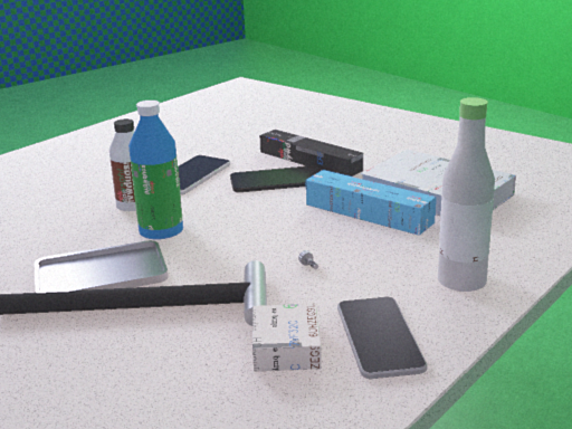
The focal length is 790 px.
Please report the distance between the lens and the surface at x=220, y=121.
1.59 metres

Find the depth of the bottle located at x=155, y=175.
1.08 metres

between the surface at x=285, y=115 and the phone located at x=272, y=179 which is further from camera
The surface at x=285, y=115

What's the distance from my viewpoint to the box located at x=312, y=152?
1.33 metres

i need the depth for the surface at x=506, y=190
1.19 metres

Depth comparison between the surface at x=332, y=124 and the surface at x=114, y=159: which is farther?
The surface at x=332, y=124

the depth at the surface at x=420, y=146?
1.42 metres

